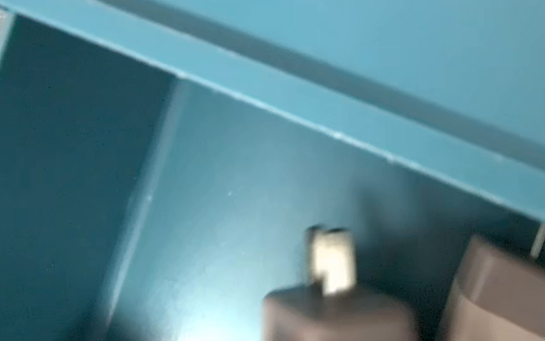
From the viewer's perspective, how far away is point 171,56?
0.242ft

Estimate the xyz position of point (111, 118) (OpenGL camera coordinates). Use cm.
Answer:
(-4.3, 1.4, -13.2)

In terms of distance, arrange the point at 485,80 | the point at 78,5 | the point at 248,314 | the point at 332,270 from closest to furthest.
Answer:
the point at 485,80 < the point at 78,5 < the point at 332,270 < the point at 248,314

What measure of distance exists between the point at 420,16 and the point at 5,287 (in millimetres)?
115

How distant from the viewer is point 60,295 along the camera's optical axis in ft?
0.458

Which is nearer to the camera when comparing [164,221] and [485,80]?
[485,80]

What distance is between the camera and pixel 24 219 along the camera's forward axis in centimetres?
12.0

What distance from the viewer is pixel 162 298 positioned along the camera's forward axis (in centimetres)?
14.9

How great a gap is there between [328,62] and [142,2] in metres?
0.035

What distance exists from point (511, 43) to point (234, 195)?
100 millimetres

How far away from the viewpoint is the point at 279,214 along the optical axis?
138 millimetres

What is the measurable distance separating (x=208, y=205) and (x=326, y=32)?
8.8 centimetres

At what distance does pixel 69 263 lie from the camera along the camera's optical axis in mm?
138

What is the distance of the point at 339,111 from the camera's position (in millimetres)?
64

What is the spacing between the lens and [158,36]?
7.5 cm

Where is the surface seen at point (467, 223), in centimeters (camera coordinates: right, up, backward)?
(5.8, -1.5, -11.8)

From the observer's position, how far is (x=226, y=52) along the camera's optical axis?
72 millimetres

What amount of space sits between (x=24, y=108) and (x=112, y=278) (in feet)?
0.210

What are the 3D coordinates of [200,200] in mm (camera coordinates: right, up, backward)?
(-22, -9, -147)

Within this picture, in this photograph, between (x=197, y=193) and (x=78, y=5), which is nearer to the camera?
(x=78, y=5)

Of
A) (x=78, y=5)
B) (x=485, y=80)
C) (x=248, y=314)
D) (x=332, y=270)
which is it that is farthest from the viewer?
(x=248, y=314)

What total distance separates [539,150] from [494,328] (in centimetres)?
5.3

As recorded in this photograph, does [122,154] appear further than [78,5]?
Yes
